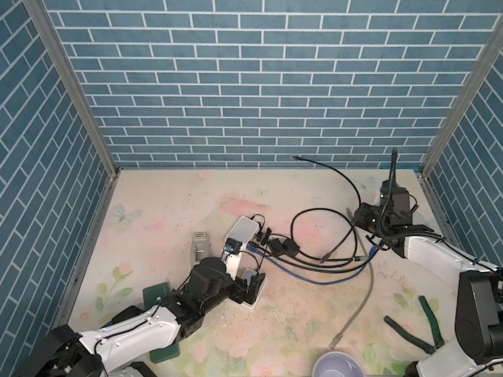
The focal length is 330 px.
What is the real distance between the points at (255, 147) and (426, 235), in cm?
69.9
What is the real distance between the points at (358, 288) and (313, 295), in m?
0.13
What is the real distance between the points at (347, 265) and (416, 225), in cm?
32.4
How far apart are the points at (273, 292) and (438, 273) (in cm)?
46.2
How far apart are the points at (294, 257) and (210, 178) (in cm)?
45.2
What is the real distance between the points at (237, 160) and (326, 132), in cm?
35.0
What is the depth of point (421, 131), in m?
1.16
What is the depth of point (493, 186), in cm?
92.1
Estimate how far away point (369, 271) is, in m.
0.97
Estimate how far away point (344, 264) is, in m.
0.99
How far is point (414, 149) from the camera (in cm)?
122.0
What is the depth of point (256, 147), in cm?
120.6
